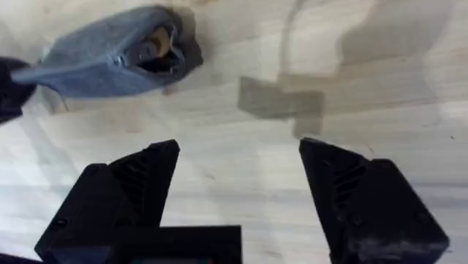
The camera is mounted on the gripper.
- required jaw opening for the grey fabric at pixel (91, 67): 8.2 cm
